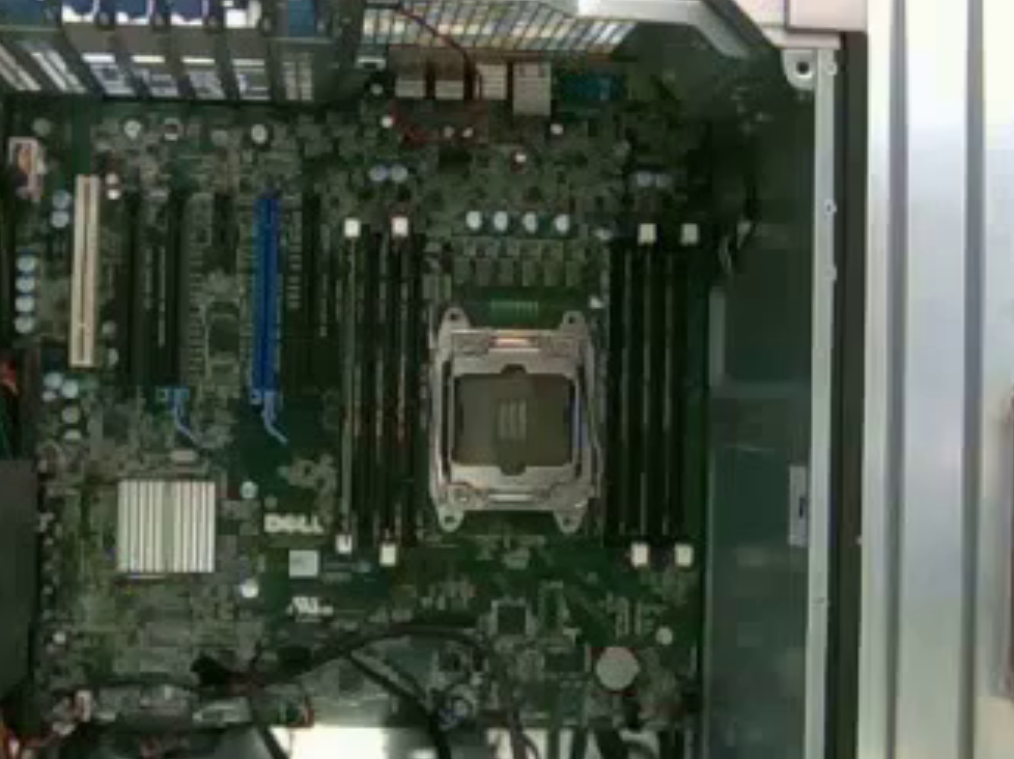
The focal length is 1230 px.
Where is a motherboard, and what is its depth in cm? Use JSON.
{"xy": [365, 356], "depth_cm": 22.0}
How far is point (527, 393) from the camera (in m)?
0.222
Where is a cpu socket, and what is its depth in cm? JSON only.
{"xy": [496, 458], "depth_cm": 22.1}
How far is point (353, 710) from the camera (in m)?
0.219
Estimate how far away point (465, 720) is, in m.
0.220
